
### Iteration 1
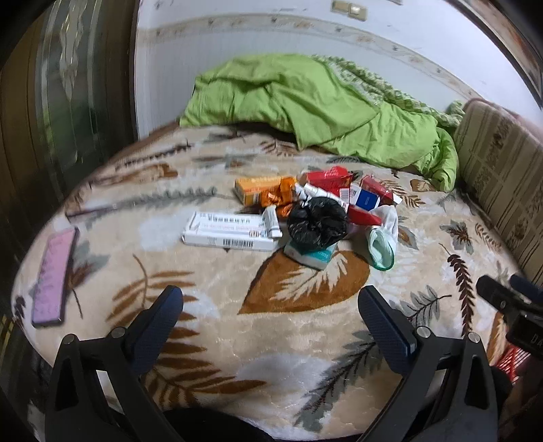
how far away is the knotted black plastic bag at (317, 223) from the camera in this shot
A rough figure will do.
0.23 meters
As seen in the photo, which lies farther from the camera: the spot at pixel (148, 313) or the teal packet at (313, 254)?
the teal packet at (313, 254)

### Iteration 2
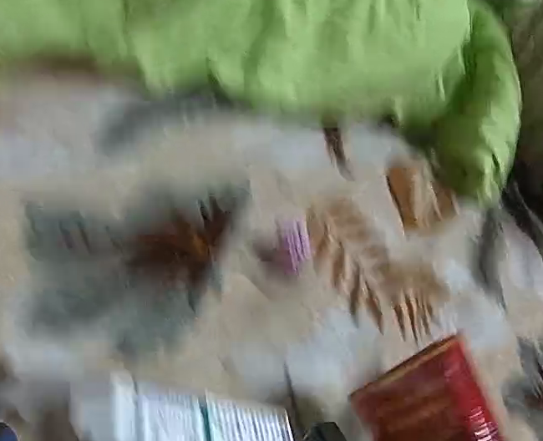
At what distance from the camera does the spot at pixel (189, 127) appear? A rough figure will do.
0.39 meters

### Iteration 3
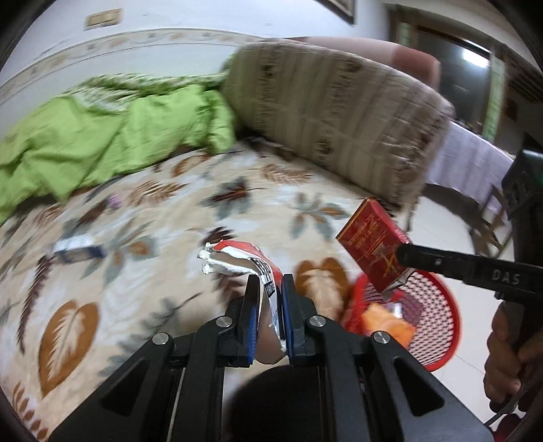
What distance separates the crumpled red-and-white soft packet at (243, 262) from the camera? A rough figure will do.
0.10 meters

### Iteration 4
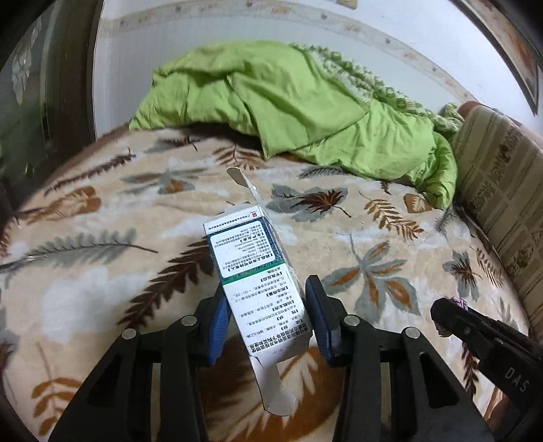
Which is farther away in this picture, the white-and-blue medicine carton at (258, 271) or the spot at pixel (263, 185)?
the spot at pixel (263, 185)
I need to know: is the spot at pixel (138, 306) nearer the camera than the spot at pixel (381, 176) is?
yes
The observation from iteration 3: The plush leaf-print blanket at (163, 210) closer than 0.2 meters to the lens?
no
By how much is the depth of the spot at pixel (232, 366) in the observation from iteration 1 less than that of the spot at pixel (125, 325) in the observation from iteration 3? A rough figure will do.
0.05 meters
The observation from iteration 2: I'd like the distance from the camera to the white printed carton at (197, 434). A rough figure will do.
0.16 meters
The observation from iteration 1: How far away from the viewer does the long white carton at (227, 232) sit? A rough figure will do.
0.26 meters
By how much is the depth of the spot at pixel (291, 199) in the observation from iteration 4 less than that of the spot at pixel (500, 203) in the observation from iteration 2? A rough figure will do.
0.34 meters
